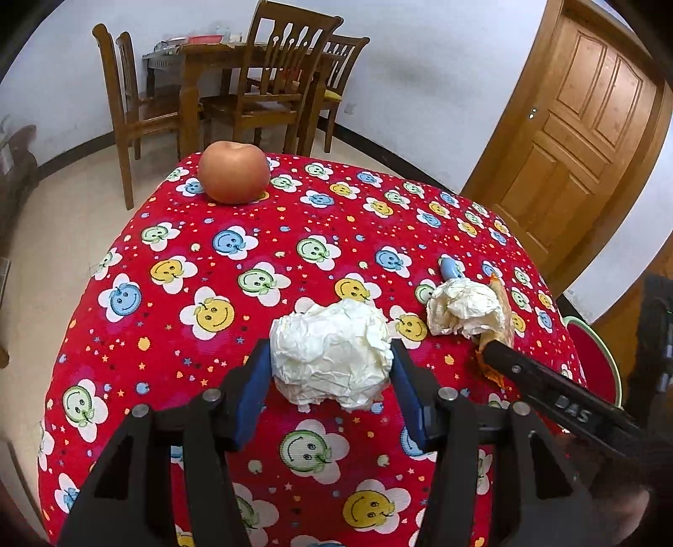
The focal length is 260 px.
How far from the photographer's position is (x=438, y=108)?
1329 mm

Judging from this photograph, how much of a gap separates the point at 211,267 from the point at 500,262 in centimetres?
34.3

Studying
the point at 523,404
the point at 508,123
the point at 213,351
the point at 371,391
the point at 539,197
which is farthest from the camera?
the point at 539,197

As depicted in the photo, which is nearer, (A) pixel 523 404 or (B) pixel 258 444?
(A) pixel 523 404

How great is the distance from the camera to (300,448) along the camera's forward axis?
12.1 cm

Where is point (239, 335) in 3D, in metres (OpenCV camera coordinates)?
(-0.060, 0.037, 0.156)

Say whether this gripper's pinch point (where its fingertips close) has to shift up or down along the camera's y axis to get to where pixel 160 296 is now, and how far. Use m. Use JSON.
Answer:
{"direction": "up", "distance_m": 0.022}

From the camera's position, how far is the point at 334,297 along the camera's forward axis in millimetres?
195

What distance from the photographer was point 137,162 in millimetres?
1222

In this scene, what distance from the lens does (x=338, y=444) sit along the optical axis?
0.127 meters

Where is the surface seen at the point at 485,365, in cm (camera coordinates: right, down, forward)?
(11.9, 6.9, 17.0)

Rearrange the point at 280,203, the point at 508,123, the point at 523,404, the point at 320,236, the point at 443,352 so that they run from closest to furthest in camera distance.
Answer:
the point at 523,404
the point at 443,352
the point at 320,236
the point at 280,203
the point at 508,123

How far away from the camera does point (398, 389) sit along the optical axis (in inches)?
3.78

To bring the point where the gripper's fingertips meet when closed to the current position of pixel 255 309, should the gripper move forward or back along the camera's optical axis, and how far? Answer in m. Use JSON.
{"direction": "forward", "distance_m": 0.041}

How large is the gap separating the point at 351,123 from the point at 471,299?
2121 millimetres

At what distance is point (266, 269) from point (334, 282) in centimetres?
5.5

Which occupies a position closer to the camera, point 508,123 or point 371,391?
point 371,391

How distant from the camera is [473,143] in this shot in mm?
1295

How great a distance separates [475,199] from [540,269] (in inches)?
28.00

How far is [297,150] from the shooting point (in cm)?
140.5

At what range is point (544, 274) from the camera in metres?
1.418

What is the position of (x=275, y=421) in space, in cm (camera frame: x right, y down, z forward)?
(-3.3, 8.1, 12.8)

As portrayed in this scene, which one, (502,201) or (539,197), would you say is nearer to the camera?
(539,197)

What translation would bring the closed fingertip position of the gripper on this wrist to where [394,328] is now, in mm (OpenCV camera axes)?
(46, 3, 59)

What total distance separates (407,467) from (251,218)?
23.8cm

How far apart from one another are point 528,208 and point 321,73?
5.095ft

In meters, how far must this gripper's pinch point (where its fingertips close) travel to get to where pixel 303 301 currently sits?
0.062
